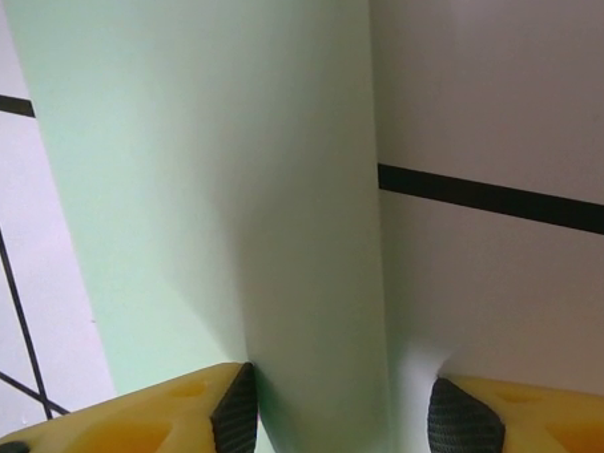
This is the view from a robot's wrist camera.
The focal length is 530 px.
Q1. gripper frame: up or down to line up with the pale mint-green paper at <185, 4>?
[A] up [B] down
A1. A

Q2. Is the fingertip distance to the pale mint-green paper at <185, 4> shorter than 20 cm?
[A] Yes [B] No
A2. A

